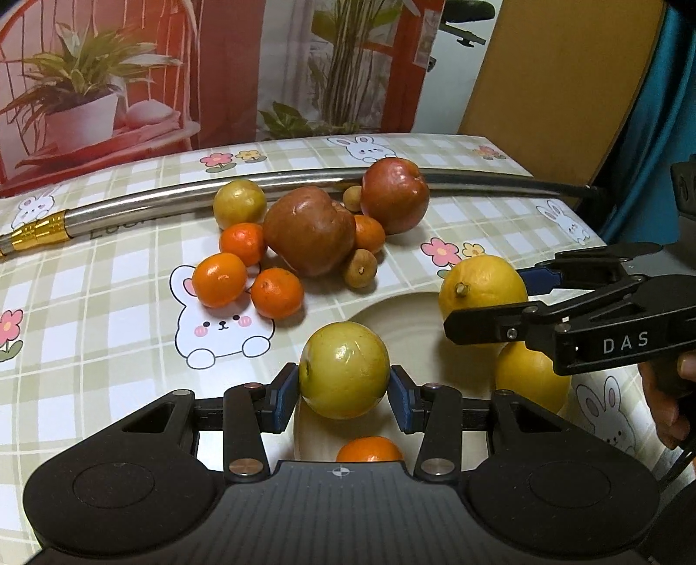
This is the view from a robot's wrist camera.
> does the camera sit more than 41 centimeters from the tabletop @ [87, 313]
No.
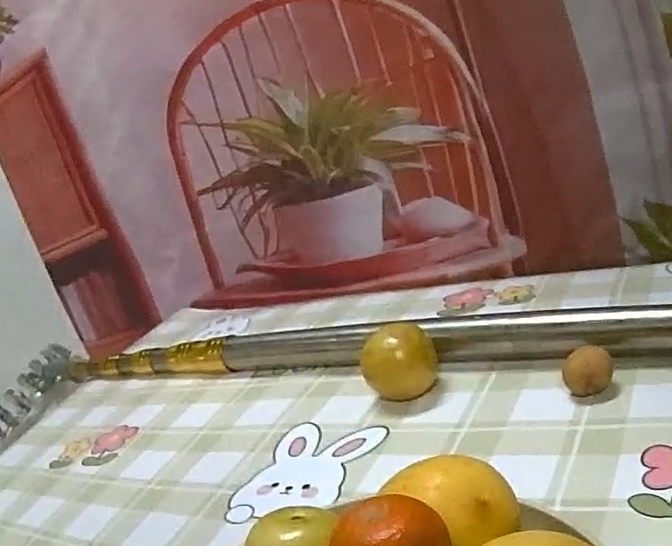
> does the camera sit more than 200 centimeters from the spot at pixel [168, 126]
No.
